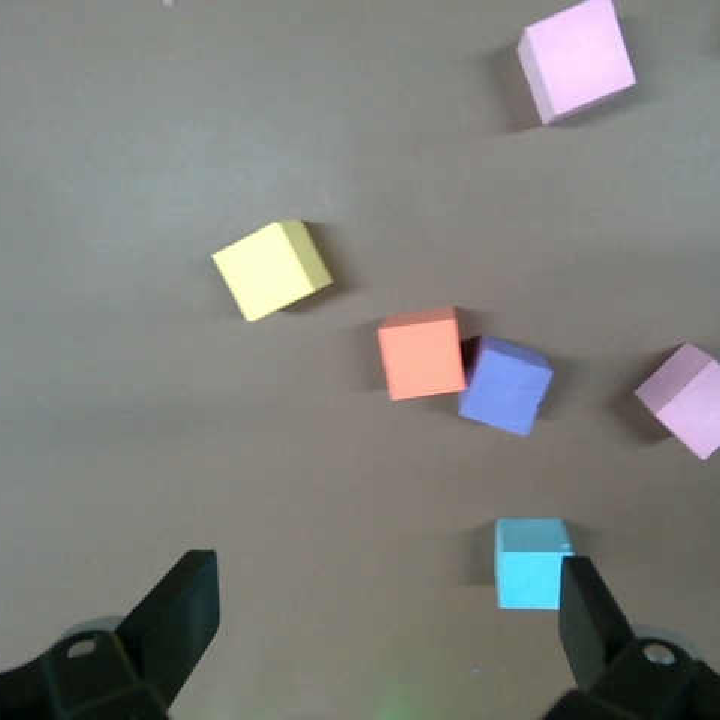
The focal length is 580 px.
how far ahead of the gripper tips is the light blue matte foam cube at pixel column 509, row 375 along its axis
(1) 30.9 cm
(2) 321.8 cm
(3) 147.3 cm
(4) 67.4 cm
(1)

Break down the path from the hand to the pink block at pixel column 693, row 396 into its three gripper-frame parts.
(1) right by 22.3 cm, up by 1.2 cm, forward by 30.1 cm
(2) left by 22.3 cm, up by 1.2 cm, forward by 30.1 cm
(1)

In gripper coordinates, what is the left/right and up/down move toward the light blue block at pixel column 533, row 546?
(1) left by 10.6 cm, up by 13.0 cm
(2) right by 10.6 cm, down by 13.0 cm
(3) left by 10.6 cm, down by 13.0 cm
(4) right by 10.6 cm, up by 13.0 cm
(2)

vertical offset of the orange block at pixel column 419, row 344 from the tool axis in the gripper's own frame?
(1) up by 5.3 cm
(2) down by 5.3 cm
(1)

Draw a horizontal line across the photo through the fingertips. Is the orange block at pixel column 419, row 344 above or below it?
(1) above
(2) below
(1)

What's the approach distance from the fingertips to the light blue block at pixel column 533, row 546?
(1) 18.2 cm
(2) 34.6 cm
(2)

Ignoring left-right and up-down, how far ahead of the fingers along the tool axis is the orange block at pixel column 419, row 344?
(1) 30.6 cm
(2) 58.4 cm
(1)

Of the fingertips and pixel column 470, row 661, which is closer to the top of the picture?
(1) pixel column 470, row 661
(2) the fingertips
(2)

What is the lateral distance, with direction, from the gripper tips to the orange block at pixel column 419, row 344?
right by 0.4 cm

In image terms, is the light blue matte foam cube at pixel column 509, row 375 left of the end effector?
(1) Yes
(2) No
(2)

